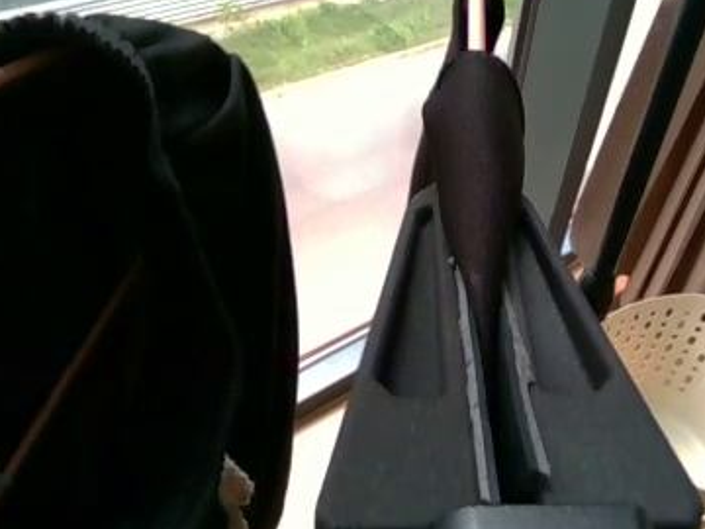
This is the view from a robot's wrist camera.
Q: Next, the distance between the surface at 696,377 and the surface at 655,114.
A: About 102.9 centimetres
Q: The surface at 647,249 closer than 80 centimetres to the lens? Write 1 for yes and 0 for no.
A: 0
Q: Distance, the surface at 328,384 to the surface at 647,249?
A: About 69.6 centimetres
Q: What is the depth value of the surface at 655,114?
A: About 32.3 centimetres
